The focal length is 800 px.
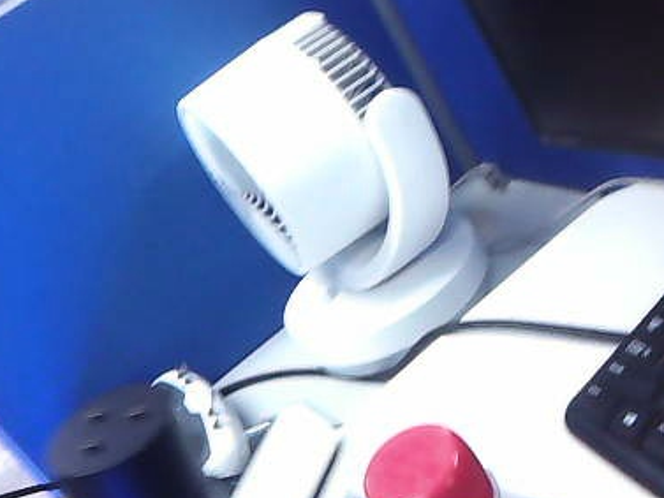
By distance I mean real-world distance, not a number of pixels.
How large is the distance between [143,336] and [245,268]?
5.09 inches

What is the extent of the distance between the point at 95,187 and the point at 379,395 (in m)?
0.35

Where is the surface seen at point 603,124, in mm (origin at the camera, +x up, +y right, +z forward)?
(71, 152, 462)

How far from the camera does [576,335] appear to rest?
56.5cm

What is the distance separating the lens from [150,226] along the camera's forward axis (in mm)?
800

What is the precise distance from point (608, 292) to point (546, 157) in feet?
0.88

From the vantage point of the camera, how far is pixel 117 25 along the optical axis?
2.447 ft

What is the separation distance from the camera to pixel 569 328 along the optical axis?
569 mm

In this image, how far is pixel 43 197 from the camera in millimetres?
747

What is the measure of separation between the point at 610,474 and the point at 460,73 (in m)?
0.49

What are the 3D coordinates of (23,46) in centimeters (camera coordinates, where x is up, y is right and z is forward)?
(18.6, -28.3, 71.0)

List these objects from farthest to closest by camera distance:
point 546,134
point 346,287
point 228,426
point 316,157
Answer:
point 346,287, point 228,426, point 316,157, point 546,134

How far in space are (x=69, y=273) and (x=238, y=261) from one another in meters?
0.18

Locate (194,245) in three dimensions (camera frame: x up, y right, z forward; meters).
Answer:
(0.003, -0.143, 0.826)

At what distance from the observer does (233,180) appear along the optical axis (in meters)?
0.71

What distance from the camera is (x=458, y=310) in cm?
71.6

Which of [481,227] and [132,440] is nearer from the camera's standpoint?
[132,440]

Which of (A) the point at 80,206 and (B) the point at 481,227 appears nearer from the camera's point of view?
(A) the point at 80,206

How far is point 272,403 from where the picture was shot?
0.79 metres

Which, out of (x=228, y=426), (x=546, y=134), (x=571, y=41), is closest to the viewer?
(x=571, y=41)

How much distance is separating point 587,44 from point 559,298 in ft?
0.79

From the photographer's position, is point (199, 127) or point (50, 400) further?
point (50, 400)

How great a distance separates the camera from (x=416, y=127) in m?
0.65
